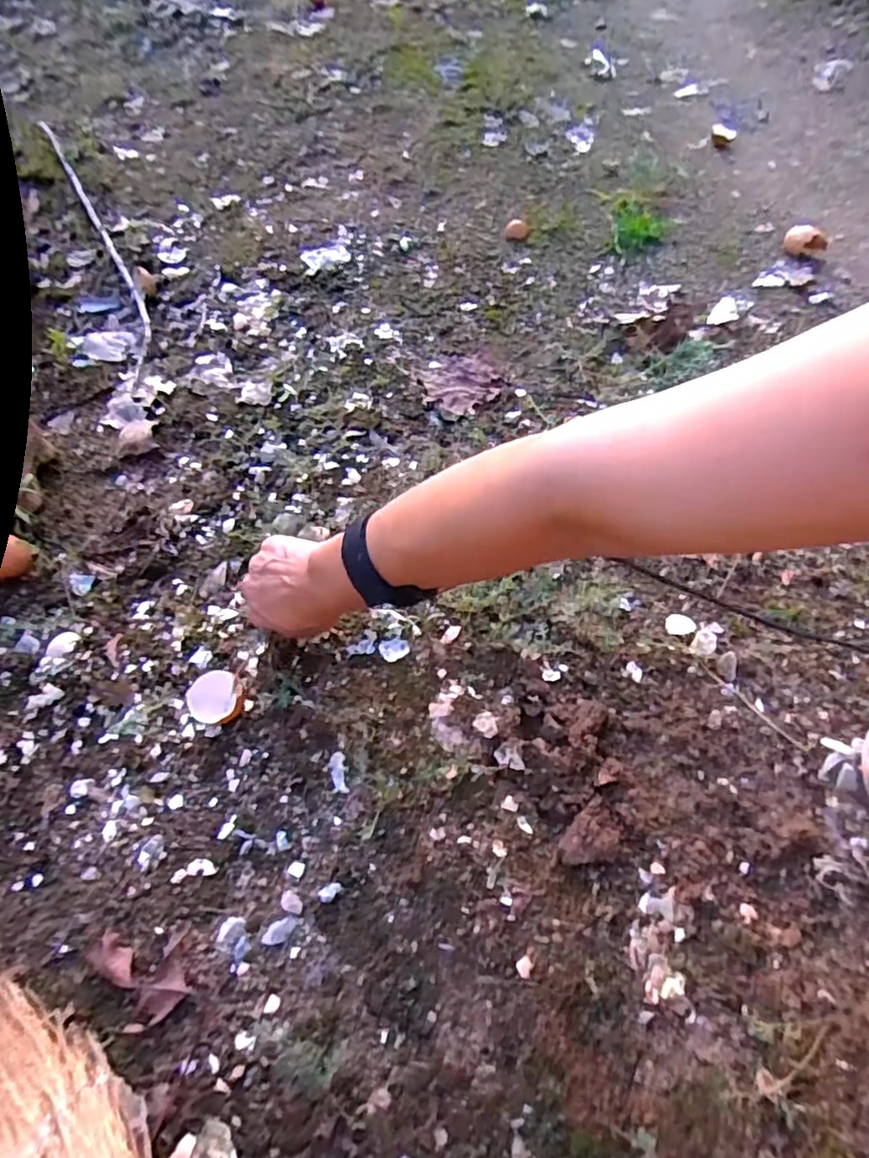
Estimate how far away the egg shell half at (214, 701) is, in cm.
52.3
